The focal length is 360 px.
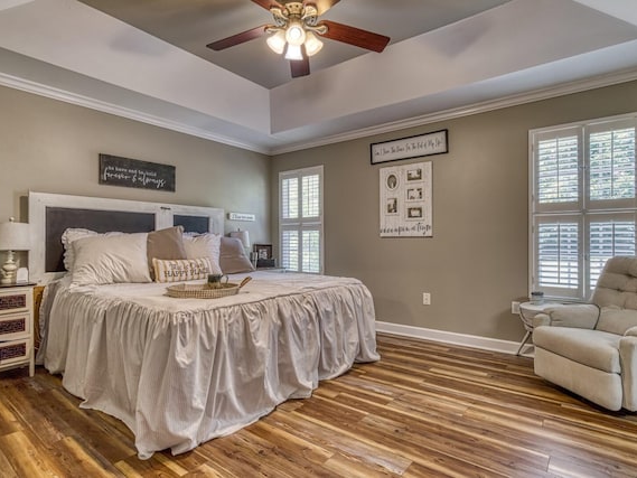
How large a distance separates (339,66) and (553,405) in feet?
11.6

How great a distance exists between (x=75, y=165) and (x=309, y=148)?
8.86 ft

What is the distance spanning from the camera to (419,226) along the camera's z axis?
401 cm

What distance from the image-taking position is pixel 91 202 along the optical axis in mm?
3394

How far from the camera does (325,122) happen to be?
13.4ft

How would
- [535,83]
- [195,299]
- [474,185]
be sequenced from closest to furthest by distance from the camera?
1. [195,299]
2. [535,83]
3. [474,185]

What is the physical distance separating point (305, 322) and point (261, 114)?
2.81 metres

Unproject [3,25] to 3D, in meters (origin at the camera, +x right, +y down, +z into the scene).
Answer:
(-2.16, -1.47, 2.52)

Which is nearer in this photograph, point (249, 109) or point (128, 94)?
point (128, 94)

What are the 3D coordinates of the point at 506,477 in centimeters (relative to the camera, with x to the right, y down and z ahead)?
(85, 108, 164)

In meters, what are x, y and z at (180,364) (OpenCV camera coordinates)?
(-0.69, 0.63, 1.83)

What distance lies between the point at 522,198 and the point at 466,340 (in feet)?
4.93

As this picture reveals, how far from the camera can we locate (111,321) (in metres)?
2.16

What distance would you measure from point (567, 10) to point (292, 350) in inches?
122

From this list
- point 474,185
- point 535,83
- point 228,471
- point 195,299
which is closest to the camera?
point 228,471

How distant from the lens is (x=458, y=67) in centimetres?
313

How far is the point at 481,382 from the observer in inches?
108

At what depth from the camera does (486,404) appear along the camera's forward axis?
238 cm

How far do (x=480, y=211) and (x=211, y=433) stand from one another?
3061mm

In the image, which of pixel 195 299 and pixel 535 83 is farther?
pixel 535 83

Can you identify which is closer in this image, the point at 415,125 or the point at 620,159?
the point at 620,159

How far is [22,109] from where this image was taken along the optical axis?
3069 mm

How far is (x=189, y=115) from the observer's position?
152 inches
